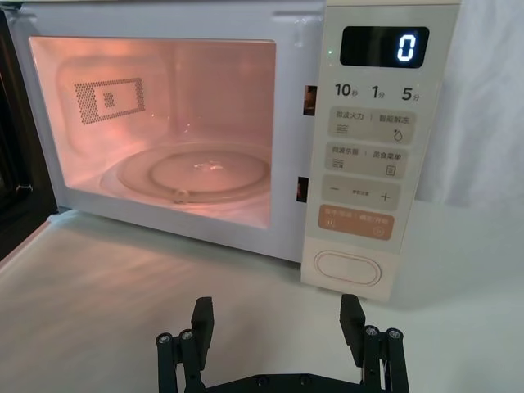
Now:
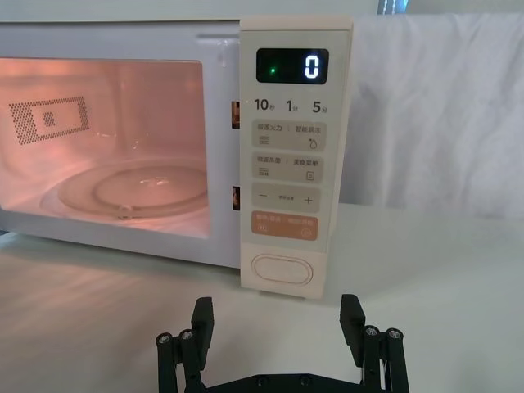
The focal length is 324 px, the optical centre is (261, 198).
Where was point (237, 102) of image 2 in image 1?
[311, 87]
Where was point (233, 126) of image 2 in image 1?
[305, 112]
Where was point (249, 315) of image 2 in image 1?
[308, 312]
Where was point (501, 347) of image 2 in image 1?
out of view
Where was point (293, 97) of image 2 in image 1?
[380, 82]
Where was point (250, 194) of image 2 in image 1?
[320, 186]
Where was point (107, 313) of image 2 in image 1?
[165, 298]
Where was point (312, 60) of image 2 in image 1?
[407, 40]
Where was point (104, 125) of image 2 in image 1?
[159, 107]
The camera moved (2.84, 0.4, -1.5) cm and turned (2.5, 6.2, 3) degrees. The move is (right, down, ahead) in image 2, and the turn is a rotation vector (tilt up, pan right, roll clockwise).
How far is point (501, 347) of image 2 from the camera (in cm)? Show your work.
In image 1: out of view, so can't triangulate
Depth by eye ≈ 27.7 cm
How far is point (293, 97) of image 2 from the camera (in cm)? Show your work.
In image 1: (380, 82)
Lens distortion: small
With the camera's turn undone = (380, 82) rotated by (-2.5, -6.2, -3) degrees = (335, 96)
Shift in x = 335 − 293 = 42 px
Pixels from centre = 335 − 261 = 74 px
Depth = (focal length × move right − pixels from centre × move ahead) ÷ shift = (324 × 2.84 − 74 × (-1.5)) ÷ 42 = (920.16 − (-111)) ÷ 42 = 1031.16 ÷ 42 = 24.6 cm
